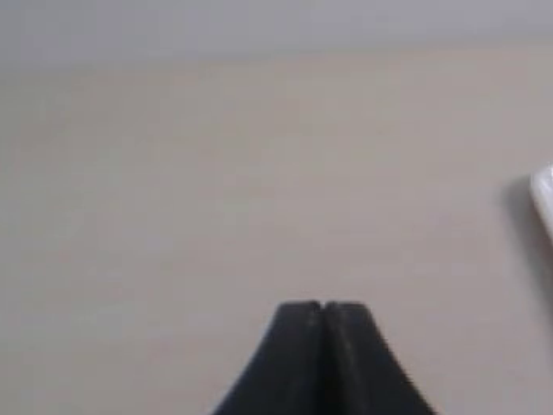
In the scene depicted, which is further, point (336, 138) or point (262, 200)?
point (336, 138)

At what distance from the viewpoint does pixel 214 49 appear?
0.677m

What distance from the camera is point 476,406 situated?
351 millimetres

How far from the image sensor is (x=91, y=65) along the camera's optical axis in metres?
0.687

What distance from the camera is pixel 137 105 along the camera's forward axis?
627 mm

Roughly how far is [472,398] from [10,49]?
50.4cm

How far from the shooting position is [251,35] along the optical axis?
0.669 metres

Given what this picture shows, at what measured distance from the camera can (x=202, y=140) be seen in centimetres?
57.2

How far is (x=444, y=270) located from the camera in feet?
1.404

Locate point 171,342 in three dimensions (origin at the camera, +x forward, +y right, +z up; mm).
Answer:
(403, -52, -68)

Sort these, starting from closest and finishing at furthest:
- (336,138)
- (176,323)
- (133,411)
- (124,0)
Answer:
(133,411), (176,323), (336,138), (124,0)

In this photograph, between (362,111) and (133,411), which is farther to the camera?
(362,111)

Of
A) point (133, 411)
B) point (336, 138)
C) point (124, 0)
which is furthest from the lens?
point (124, 0)

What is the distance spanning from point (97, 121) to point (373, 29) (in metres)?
0.244

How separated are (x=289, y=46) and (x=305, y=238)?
0.870ft

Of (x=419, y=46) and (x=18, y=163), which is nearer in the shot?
(x=18, y=163)

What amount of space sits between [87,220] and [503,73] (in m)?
0.343

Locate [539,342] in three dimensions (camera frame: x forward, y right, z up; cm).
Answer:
(37.8, 12.7, -6.5)

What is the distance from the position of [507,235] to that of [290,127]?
0.193 m

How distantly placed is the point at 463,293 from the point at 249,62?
340mm

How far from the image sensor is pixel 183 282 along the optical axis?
1.448 ft

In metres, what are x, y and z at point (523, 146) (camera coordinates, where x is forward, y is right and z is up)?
(0.523, 0.169, 0.041)

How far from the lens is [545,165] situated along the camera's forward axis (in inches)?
19.77
